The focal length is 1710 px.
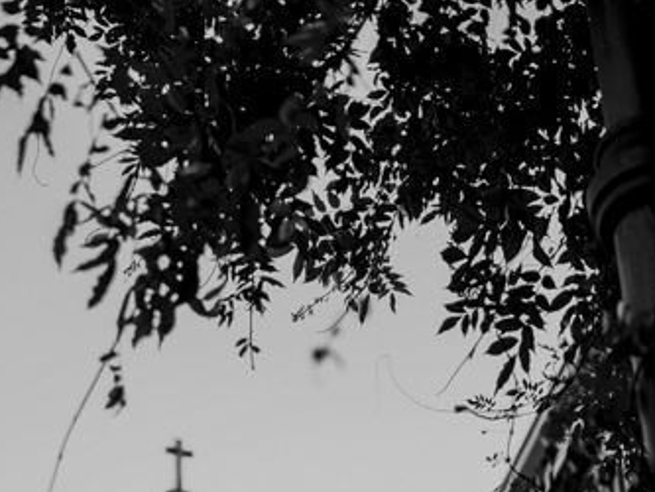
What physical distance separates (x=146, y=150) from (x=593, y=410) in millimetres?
1695

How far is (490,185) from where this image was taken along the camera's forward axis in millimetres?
6436

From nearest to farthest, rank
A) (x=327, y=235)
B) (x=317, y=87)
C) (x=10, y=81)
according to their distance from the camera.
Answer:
(x=10, y=81)
(x=317, y=87)
(x=327, y=235)

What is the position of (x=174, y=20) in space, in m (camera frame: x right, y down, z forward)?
(-0.51, -0.74, 5.66)

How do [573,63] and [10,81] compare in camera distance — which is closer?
[10,81]

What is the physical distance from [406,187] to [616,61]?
2.52 meters

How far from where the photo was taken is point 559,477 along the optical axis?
4210 millimetres

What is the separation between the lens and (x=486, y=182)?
6.48 metres

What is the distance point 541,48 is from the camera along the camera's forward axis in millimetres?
6594

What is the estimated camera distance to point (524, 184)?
652 cm

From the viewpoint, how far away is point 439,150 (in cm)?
652

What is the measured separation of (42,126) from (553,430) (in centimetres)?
151

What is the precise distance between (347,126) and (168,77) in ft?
2.79

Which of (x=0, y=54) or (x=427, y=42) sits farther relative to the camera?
(x=427, y=42)

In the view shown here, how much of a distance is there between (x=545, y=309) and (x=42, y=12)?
2147 millimetres

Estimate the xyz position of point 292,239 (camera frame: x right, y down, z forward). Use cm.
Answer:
(-12, -2, 595)

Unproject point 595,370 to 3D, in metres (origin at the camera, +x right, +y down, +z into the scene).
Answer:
(0.94, 0.44, 6.03)

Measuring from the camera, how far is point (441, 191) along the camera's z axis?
21.4ft

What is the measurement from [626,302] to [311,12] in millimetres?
2345

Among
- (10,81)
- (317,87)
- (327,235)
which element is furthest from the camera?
(327,235)

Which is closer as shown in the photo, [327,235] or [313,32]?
[313,32]

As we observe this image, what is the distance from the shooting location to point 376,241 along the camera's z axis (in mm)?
6714

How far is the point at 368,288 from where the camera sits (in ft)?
22.2
